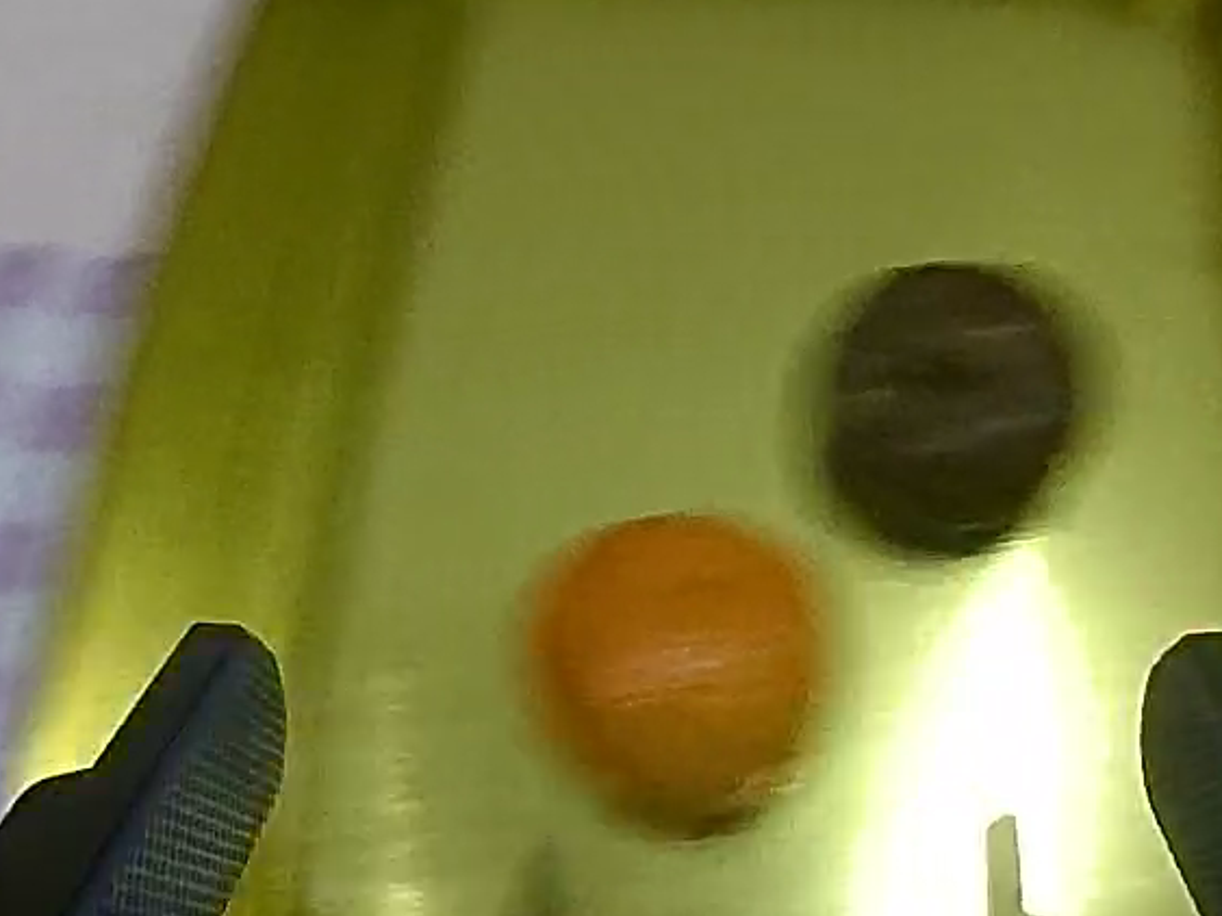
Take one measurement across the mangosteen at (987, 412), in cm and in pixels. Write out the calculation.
Physical size ≈ 3.9 cm
Edge pixels: (812, 412), (1088, 412)
Apparent size = 1088 − 812 = 276 px
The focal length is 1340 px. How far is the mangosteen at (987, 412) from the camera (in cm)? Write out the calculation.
Distance = focal length × physical size / apparent size = 1340 × 3.9 / 276 = 18.9 cm
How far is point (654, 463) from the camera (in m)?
0.21
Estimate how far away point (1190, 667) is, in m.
0.10
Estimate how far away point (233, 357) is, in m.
0.19
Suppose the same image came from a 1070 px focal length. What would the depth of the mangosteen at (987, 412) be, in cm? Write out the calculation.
Distance = focal length × physical size / apparent size = 1070 × 3.9 / 276 = 15.1 cm
